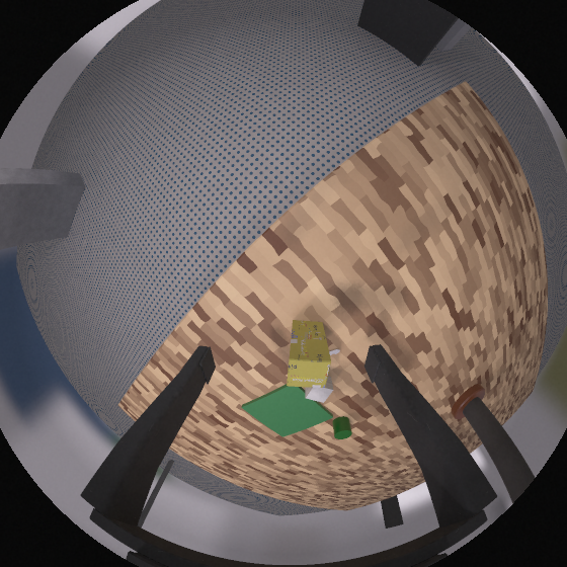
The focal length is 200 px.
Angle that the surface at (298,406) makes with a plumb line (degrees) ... 90 degrees
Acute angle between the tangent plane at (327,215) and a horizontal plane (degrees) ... 0 degrees
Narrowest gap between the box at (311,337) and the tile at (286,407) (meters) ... 0.059 m
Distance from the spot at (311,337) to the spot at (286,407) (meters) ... 0.146 m
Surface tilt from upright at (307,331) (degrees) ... 0 degrees
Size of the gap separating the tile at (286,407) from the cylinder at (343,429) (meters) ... 0.012 m
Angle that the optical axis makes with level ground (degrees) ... 75 degrees
